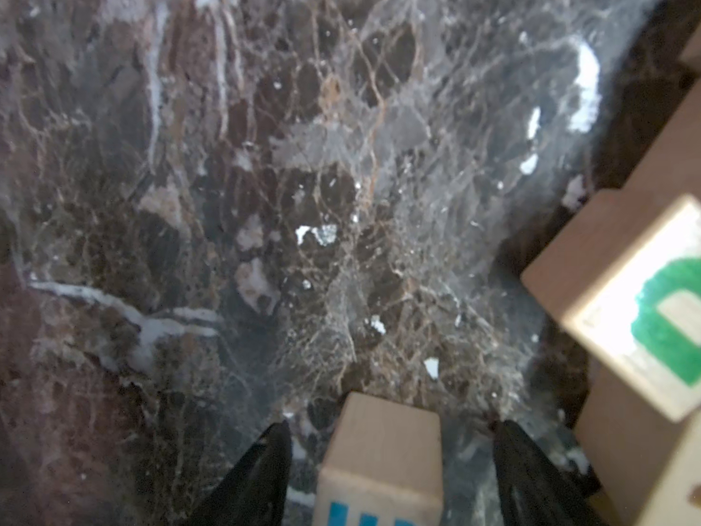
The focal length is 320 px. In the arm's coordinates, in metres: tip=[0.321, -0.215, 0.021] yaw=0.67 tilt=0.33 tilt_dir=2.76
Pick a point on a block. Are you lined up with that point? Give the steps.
Block: at (380, 466)
Going straight down, the gripper lands at: (388, 435)
Offset right in the picture: about 0.001 m
Offset up in the picture: about 0.006 m (measured in the arm's xy plane; from this camera angle, the point appears below the landing spot)
Picture right, in the arm's axes = (cos(yaw), sin(yaw)) = (cos(0.67), sin(0.67)) = (0.784, 0.621)
Picture up, in the arm's axes = (-sin(yaw), cos(yaw)) = (-0.621, 0.784)
Move = offset right * picture right + offset up * picture up = 0.001 * (0.784, 0.621) + 0.006 * (-0.621, 0.784) = (-0.003, 0.005) m
Target = tip + move = (0.321, -0.215) + (-0.003, 0.005) = (0.318, -0.210) m
Length of the move = sqrt((-0.003)^2 + 0.005^2) = 0.006 m
Lined up (within 0.02 m)? 0.006 < 0.02, so yes
